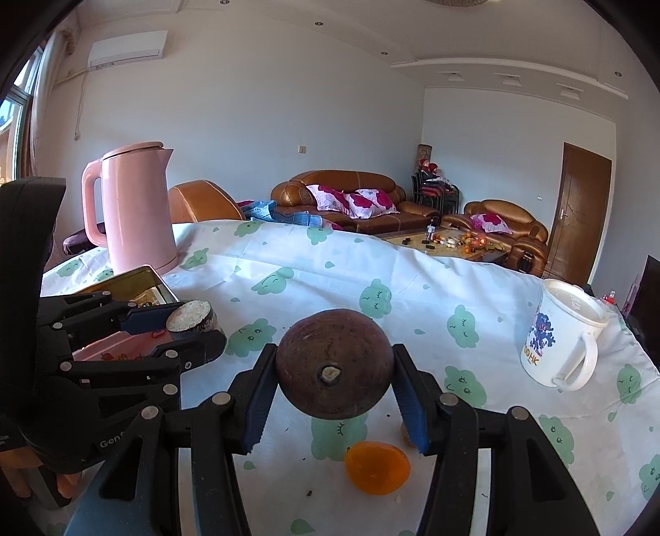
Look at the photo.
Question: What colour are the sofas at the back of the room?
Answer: Brown

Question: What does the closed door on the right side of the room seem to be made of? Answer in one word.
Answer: Wood

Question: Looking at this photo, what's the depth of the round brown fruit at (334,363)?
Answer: 8.8 centimeters

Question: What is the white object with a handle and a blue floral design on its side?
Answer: It is a mug.

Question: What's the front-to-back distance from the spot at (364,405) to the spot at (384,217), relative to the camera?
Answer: 260.9 centimeters

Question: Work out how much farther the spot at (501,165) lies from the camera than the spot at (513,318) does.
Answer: 271.6 centimeters

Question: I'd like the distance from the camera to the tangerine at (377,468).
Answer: 11.5 centimeters

